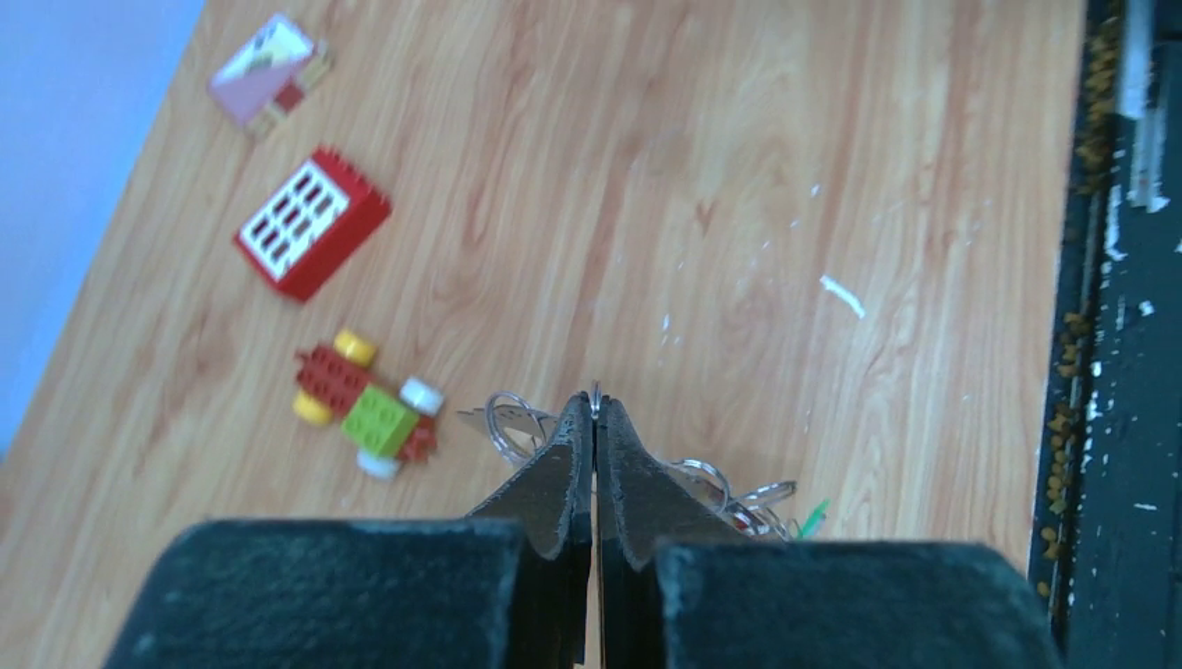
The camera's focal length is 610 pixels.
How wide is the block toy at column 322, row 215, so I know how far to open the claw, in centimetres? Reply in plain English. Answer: Probably around 6.8 cm.
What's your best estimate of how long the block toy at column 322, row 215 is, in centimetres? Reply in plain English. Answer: Best guess, 9.8 cm.
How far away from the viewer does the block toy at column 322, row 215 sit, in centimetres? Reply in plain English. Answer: Depth: 42.0 cm.
